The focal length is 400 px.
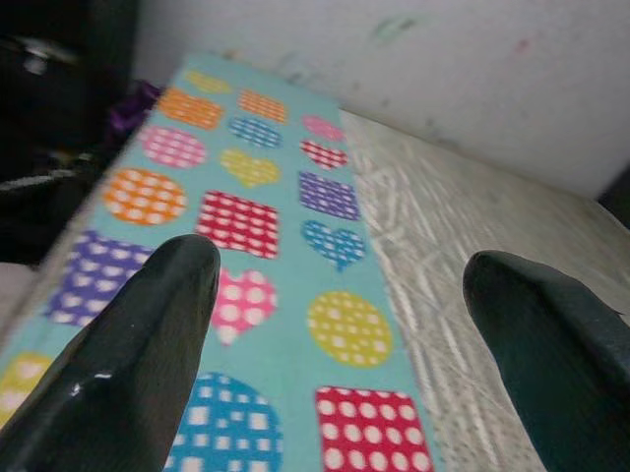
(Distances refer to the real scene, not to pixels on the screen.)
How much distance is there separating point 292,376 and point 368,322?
0.544 ft

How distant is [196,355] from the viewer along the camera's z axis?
89mm

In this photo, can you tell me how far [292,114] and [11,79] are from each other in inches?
24.74

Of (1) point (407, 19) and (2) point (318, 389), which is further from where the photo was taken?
(1) point (407, 19)

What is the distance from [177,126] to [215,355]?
520mm

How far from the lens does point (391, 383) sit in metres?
0.530

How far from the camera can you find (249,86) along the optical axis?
3.630 ft

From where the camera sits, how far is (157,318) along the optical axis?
2.59 inches

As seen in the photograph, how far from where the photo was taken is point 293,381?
47.6 cm

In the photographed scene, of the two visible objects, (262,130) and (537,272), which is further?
(262,130)

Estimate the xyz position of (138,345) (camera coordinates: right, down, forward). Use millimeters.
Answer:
(-27, 17, 60)

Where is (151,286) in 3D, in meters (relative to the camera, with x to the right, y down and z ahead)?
(-0.031, 0.009, 0.073)

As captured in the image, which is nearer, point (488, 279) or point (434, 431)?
point (488, 279)

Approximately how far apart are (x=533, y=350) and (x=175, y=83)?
1.015 m

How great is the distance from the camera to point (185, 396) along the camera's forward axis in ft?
0.273

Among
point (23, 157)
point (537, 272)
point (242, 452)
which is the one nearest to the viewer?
point (537, 272)

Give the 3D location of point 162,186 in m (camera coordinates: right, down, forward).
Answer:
(-0.256, -0.080, 0.652)

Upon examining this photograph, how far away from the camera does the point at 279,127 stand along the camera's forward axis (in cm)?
98.8

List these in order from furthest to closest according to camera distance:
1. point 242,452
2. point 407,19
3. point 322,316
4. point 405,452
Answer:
point 407,19 > point 322,316 > point 405,452 > point 242,452

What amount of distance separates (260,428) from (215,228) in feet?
1.037

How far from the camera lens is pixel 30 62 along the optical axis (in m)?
0.841

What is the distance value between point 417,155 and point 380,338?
810mm

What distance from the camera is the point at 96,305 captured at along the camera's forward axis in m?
0.451
